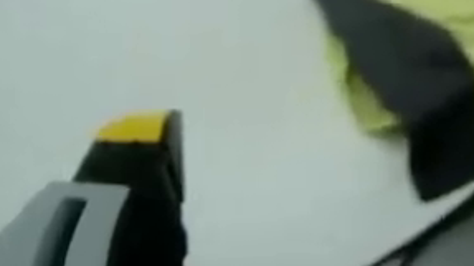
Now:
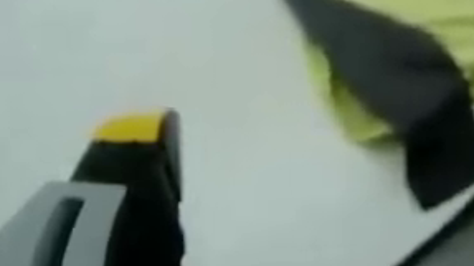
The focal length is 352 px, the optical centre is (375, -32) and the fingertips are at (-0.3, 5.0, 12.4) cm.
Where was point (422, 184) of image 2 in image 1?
[424, 177]
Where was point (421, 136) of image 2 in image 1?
[428, 131]
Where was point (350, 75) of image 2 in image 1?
[365, 67]
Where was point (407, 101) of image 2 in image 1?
[416, 96]
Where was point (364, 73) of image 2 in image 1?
[378, 67]
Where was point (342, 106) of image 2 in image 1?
[355, 94]
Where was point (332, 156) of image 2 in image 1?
[341, 146]
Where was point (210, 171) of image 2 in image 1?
[220, 157]
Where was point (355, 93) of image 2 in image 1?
[369, 83]
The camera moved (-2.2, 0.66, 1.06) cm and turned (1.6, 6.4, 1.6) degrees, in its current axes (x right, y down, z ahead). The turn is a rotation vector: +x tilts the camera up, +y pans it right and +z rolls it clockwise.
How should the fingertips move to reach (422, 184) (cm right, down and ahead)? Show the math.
In image 1: (424, 177)
Lens distortion: large, but it mostly cancels out here
Corrected for the turn = (424, 177) rotated by (-1.6, -6.4, -1.6) degrees = (391, 187)
Parallax in x = 391 - 422 = -31 px
Pixels from centre = 391 - 375 = 16 px
Depth = (focal length * move right - pixels from centre * move ahead) / parallax = (352 * (-2.2) - 16 * 1.06) / (-31) = (-774.4 - 16.96) / (-31) = -791.36 / (-31) = 25.5 cm
Right of the camera ~ 4.0 cm
Down from the camera ~ 18.2 cm
From the fingertips = (right, down, depth) - fingertips = (4.0, 18.2, 25.5) - (-0.3, 5.0, 12.4) = (4.3, 13.2, 13.1) cm
If I closed now, would that point be between the fingertips? no
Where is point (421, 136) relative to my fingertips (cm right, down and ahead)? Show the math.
In image 1: (428, 131)
Lens distortion: large, but it mostly cancels out here
Corrected for the turn = (428, 131) rotated by (-1.6, -6.4, -1.6) degrees = (393, 140)
Parallax in x = 393 - 421 = -28 px
Pixels from centre = 393 - 375 = 18 px
Depth = (focal length * move right - pixels from centre * move ahead) / parallax = (352 * (-2.2) - 18 * 1.06) / (-28) = (-774.4 - 19.08) / (-28) = -793.48 / (-28) = 28.3 cm
Right of the camera ~ 4.1 cm
Down from the camera ~ 14.7 cm
From the fingertips = (right, down, depth) - fingertips = (4.1, 14.7, 28.3) - (-0.3, 5.0, 12.4) = (4.4, 9.7, 15.9) cm
If I closed now, would that point be between the fingertips? no
